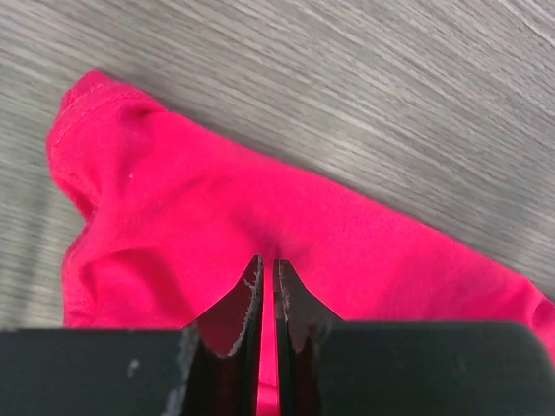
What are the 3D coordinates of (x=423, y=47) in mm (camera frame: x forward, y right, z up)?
(154, 58, 64)

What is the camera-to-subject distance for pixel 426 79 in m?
0.16

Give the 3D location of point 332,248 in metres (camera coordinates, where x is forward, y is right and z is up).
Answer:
(0.171, 0.024, -0.018)

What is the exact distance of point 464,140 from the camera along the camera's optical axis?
0.17 m

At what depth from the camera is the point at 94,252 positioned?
0.473 ft

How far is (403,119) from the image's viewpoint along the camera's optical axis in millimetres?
163

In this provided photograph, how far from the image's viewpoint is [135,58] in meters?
0.14

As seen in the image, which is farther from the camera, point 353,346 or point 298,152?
point 298,152

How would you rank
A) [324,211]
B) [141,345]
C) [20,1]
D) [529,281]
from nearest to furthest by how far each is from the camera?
[141,345] < [20,1] < [324,211] < [529,281]

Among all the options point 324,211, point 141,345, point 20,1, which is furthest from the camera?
point 324,211

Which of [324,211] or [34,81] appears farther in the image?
[324,211]

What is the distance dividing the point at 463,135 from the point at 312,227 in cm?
7.9

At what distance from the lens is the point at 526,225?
0.20 m

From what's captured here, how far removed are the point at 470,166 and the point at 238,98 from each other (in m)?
0.11

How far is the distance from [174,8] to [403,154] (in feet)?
0.35

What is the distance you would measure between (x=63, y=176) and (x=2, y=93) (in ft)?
0.11

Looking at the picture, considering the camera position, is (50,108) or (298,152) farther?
(298,152)

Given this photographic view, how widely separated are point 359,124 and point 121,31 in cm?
9.4

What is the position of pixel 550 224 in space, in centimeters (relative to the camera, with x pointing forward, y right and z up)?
(19.9, 14.3, -0.8)

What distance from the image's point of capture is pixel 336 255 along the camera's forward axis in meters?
0.17

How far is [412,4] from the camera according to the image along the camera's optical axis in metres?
0.15

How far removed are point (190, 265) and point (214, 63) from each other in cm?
8.0

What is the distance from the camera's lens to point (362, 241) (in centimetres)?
17.3
